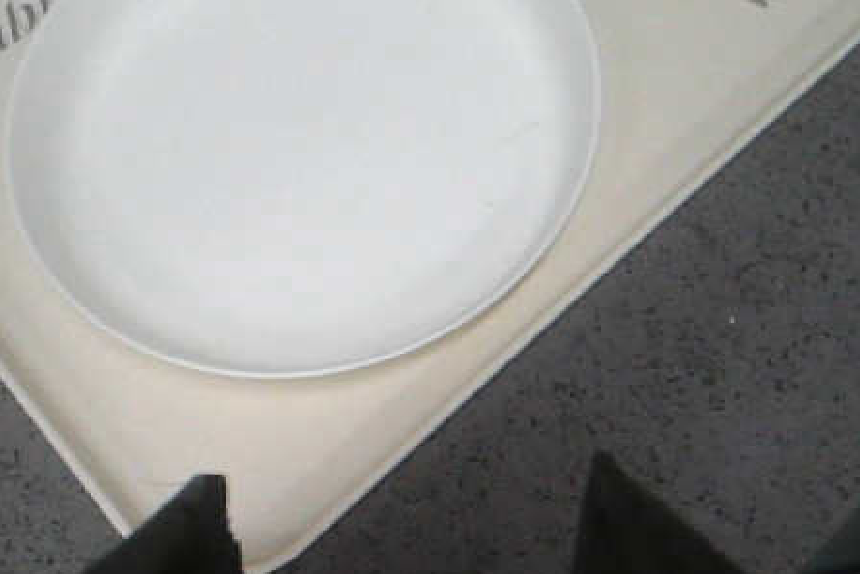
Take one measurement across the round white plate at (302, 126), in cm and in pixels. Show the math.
Real size ~ 18.3 cm
Opposite edges: (8, 141), (594, 141)
Apparent size = 594 - 8 = 586 px
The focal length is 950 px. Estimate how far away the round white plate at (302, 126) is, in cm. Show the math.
Depth = focal length * real size / apparent size = 950 * 18.3 / 586 = 29.7 cm
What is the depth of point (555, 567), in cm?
25.5
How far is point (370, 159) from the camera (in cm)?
30.6
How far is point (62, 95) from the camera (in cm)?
31.6
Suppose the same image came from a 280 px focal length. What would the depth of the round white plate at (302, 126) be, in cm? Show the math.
Depth = focal length * real size / apparent size = 280 * 18.3 / 586 = 8.7 cm
